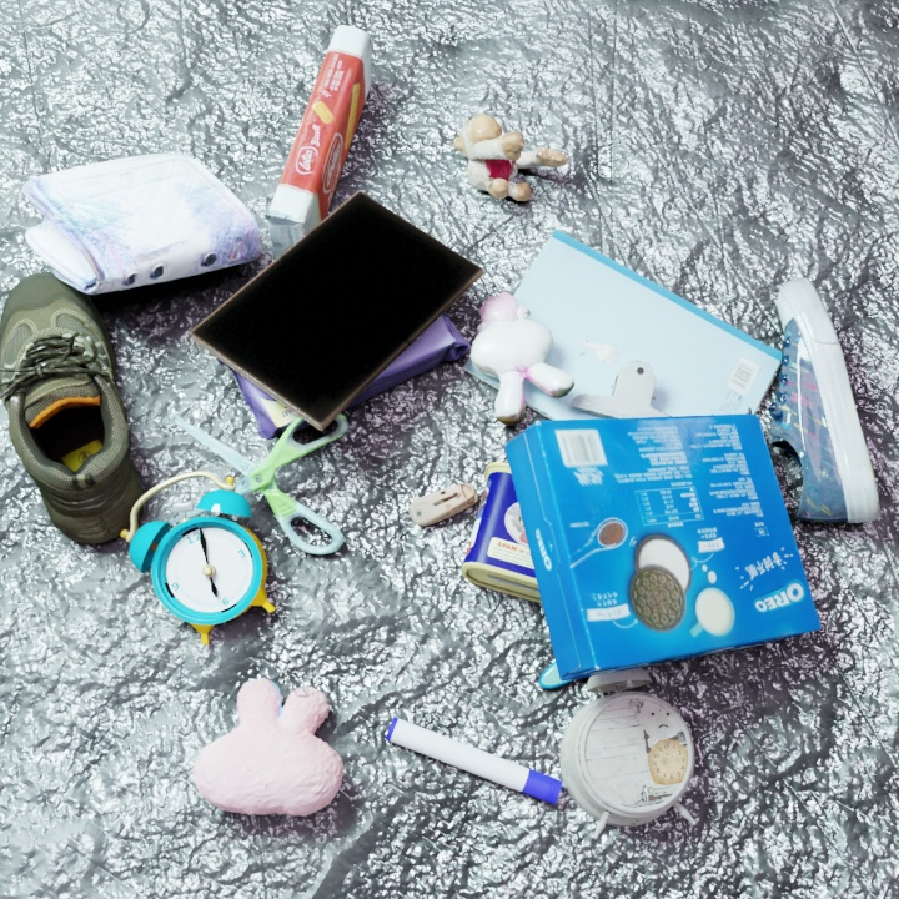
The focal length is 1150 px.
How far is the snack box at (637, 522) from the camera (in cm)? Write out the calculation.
Endpoints: (531, 558), (784, 502)
Real size ≈ 20.9 cm
Size in pixels = √((784 − 531)² + (558 − 502)²) = 259 px
Depth = focal length × real size ÷ size in pixels = 1150 × 20.9 ÷ 259 = 92.8 cm
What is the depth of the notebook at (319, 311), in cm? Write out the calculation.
Endpoints: (252, 384), (412, 224)
Real size ≈ 19.0 cm
Size in pixels = √((412 − 252)² + (384 − 224)²) = 226 px
Depth = focal length × real size ÷ size in pixels = 1150 × 19.0 ÷ 226 = 96.7 cm
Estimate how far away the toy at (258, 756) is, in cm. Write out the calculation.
Endpoints: (191, 770), (344, 770)
Real size ≈ 11.4 cm
Size in pixels = 344 − 191 = 153 px
Depth = focal length × real size ÷ size in pixels = 1150 × 11.4 ÷ 153 = 85.7 cm
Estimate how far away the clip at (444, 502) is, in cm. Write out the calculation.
Endpoints: (410, 517), (477, 491)
Real size ≈ 6.1 cm
Size in pixels = √((477 − 410)² + (517 − 491)²) = 72 px
Depth = focal length × real size ÷ size in pixels = 1150 × 6.1 ÷ 72 = 97.4 cm
